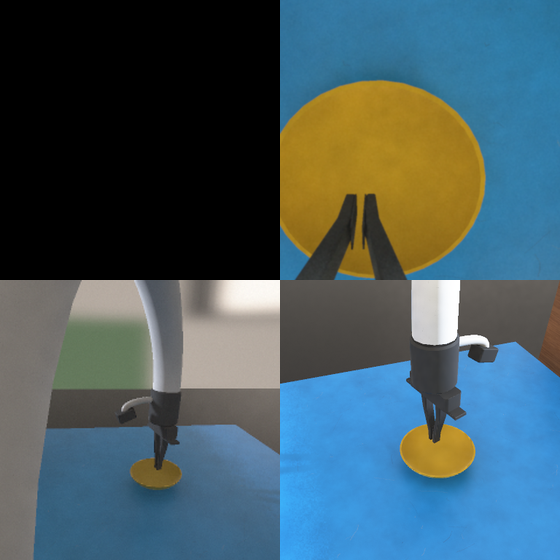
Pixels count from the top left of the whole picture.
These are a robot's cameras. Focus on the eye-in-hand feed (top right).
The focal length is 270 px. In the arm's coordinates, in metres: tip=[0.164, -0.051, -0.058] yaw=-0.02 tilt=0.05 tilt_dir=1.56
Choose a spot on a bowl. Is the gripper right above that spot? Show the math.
Bowl: at (383, 160)
Going straight down, the gripper lands at: (364, 174)
Error right in the picture ~ 0.014 m
Error up in the picture ~ 0.011 m
Picture right, in the arm's axes = (cos(yaw), sin(yaw)) = (cos(-0.02), sin(-0.02)) = (1.000, -0.020)
Picture up, in the arm's axes = (-sin(yaw), cos(yaw)) = (0.020, 1.000)
Move = error right * picture right + error up * picture up = 0.014 * (1.000, -0.020) + 0.011 * (0.020, 1.000) = (0.014, 0.011) m
Target = tip + move = (0.164, -0.051) + (0.014, 0.011) = (0.178, -0.040) m
Length of the move = sqrt(0.014**2 + 0.011**2) = 0.018 m
Lined up (within 0.02 m)? 0.018 < 0.02, so yes
